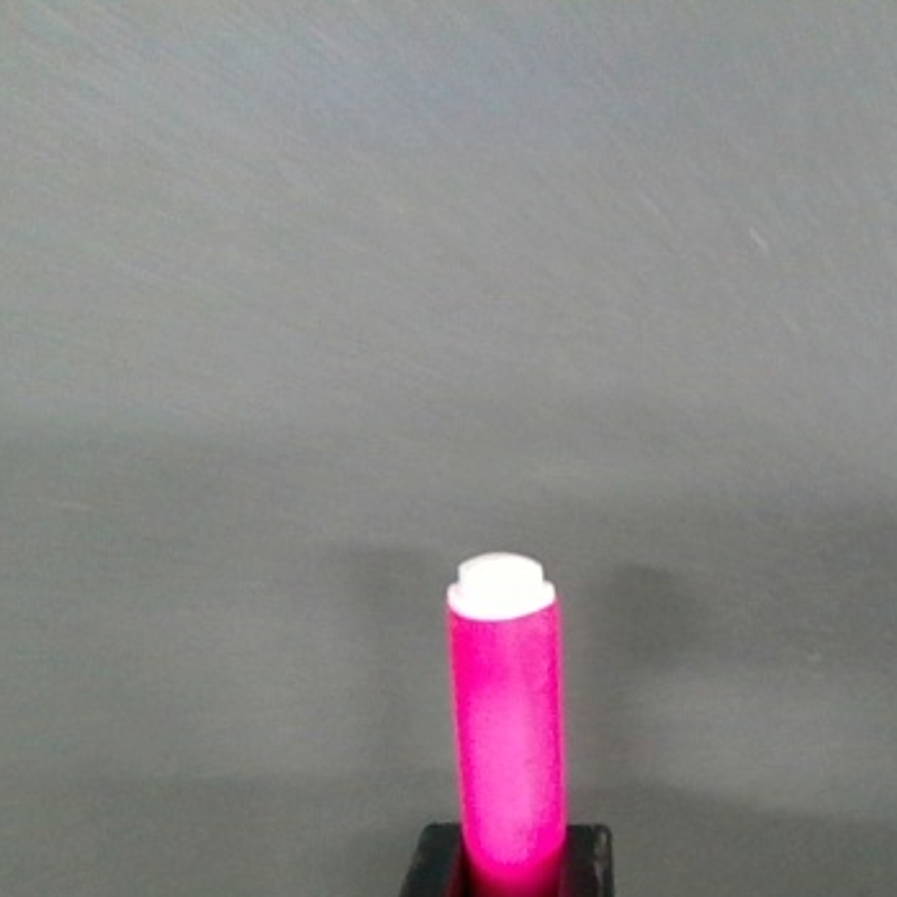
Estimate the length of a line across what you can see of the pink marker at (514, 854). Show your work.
Actual size ≈ 1.4 cm
Edges: (466, 856), (564, 852)
Size in the image = √((564 - 466)² + (856 - 852)²) = 98 px
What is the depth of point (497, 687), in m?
0.125
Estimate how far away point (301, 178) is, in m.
0.158
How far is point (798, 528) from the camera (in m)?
0.171
